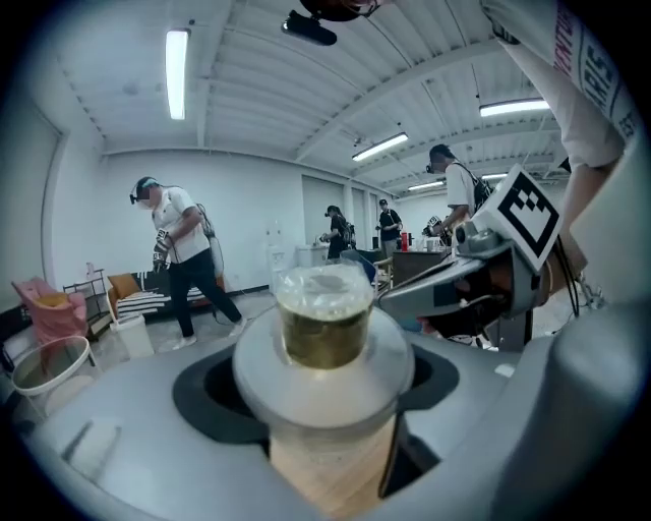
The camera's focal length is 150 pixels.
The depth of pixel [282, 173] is 10.5 feet.
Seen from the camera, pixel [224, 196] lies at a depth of 8.2 feet.
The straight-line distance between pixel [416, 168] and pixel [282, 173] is 13.3 feet.
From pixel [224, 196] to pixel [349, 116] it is 8.4 feet.
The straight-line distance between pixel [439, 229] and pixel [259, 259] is 9.7 feet.
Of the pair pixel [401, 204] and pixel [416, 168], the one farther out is pixel [401, 204].
